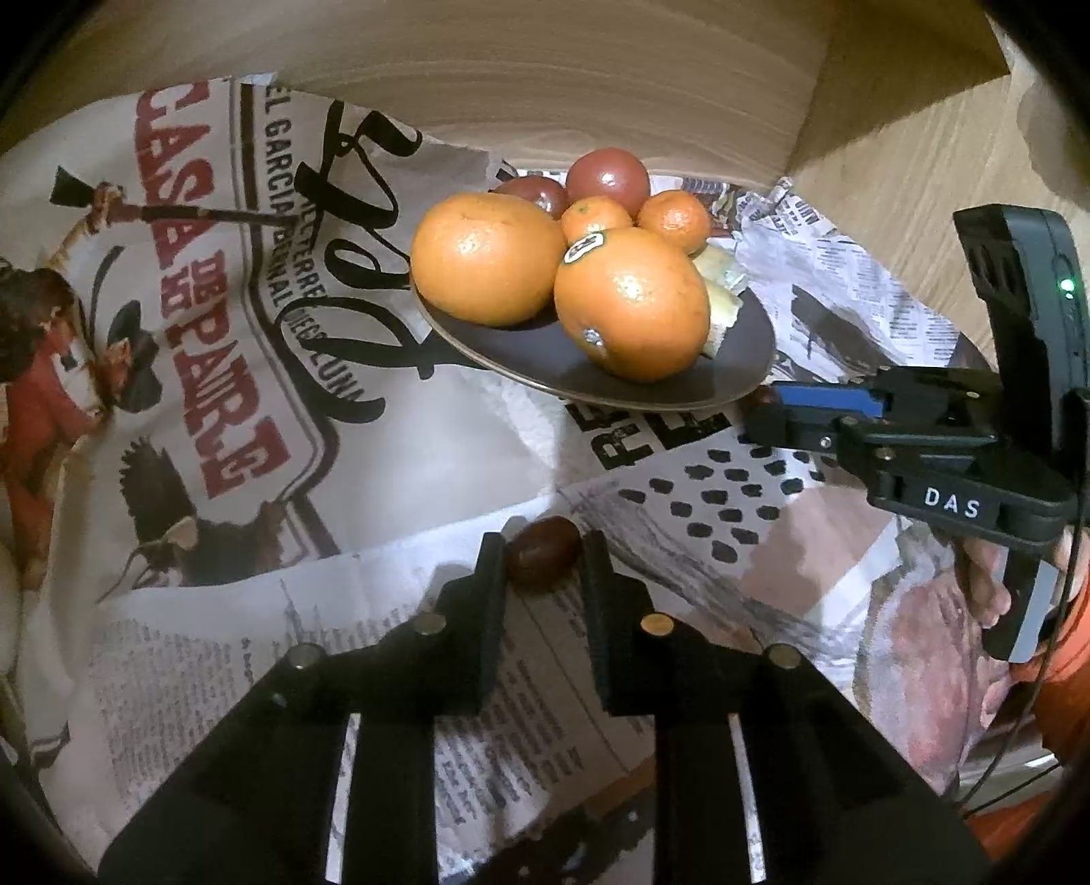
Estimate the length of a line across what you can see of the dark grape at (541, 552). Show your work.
Physical size ≈ 1.8 cm
Edge pixels: (520, 531), (563, 574)
Size in pixels = √((563 − 520)² + (574 − 531)²) = 61 px
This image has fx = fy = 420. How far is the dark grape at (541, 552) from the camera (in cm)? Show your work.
Depth = focal length × physical size ÷ size in pixels = 420 × 1.8 ÷ 61 = 12.4 cm
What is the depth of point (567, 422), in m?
0.165
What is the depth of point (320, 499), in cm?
12.8
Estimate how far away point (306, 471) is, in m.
0.134
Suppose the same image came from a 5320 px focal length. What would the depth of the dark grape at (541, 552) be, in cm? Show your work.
Depth = focal length × physical size ÷ size in pixels = 5320 × 1.8 ÷ 61 = 157.0 cm
